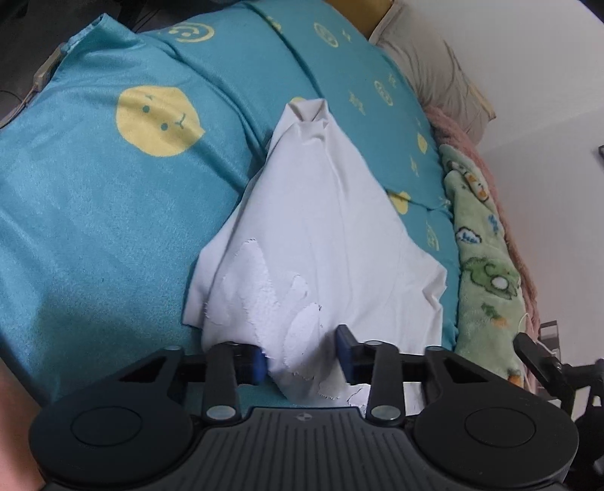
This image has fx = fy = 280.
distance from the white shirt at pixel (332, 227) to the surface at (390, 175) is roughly 29.2 cm
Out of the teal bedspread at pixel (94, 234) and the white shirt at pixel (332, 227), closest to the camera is the teal bedspread.
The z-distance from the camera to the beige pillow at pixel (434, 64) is 76.1 cm.
